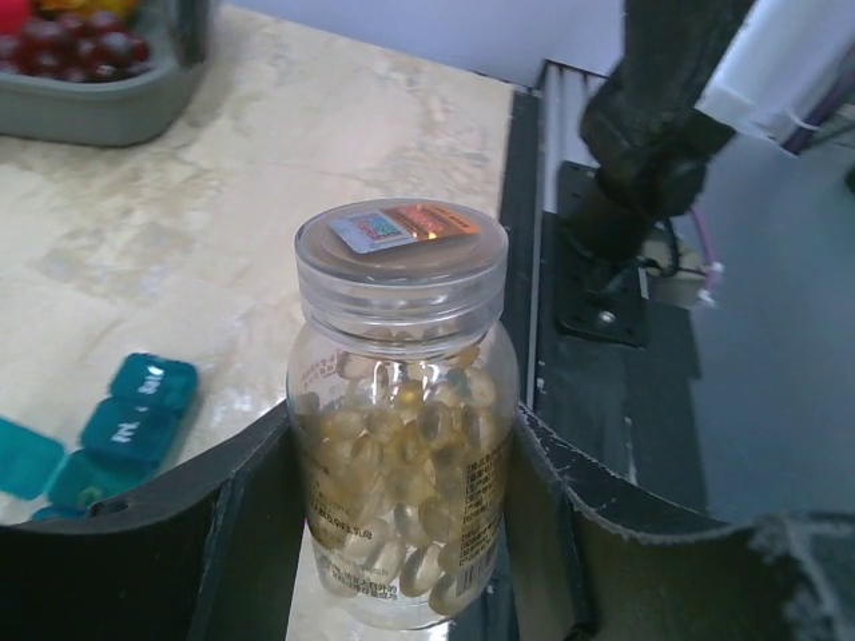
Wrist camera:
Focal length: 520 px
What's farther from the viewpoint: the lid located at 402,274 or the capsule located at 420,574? the capsule
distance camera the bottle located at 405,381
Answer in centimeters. 10 cm
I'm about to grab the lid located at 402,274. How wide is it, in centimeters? 4 cm
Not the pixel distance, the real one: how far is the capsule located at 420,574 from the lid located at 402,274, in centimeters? 7 cm
